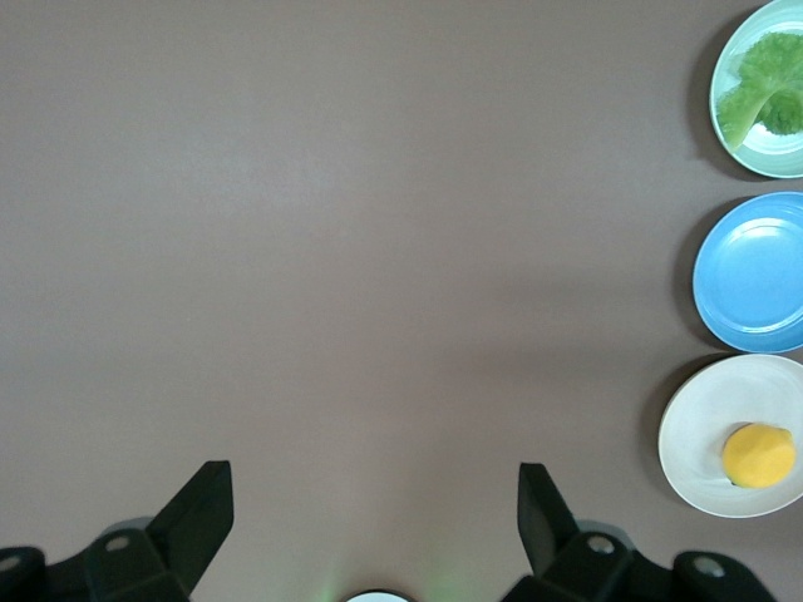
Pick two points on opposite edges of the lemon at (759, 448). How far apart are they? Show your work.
Actual size ≈ 8.0 cm
Edge pixels: (759, 423), (759, 488)
Apparent size = 488 - 423 = 65 px
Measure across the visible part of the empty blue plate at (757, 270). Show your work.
Actual size ≈ 18.6 cm
Edge pixels: (747, 201), (747, 351)
Apparent size = 351 - 201 = 150 px
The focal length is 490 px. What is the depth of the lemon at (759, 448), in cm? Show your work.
Depth = focal length × actual size / apparent size = 490 × 8.0 / 65 = 60.3 cm
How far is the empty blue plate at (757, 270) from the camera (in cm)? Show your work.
Depth = focal length × actual size / apparent size = 490 × 18.6 / 150 = 60.8 cm
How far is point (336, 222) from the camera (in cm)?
60.3
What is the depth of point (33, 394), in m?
0.646
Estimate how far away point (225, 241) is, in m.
0.609
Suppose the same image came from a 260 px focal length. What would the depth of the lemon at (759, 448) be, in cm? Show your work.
Depth = focal length × actual size / apparent size = 260 × 8.0 / 65 = 32.0 cm
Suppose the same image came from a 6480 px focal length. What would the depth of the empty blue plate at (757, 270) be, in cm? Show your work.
Depth = focal length × actual size / apparent size = 6480 × 18.6 / 150 = 803.5 cm
